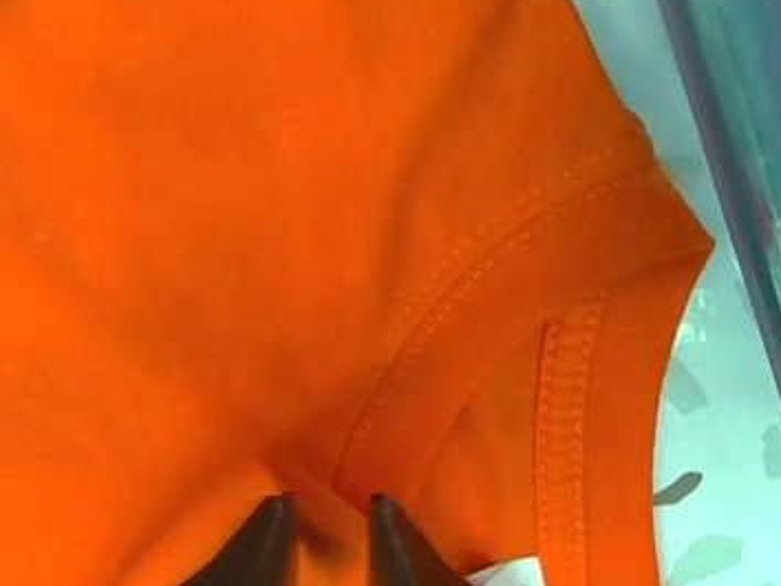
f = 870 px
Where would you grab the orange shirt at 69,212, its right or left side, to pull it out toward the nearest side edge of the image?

left

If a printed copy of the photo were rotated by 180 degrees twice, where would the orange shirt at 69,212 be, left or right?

left

